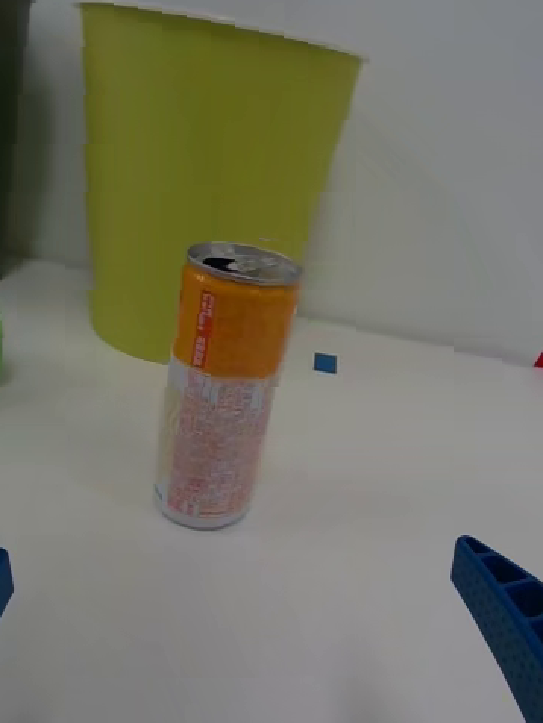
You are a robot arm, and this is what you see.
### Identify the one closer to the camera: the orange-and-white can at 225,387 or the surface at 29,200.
orange-and-white can at 225,387

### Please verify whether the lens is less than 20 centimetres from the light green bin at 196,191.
no

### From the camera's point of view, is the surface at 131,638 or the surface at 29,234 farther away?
surface at 29,234

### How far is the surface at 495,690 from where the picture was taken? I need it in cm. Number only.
24.7

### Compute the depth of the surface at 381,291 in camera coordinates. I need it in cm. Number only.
60.2

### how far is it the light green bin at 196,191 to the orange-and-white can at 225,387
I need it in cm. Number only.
17.9

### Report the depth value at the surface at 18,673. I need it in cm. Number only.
20.5

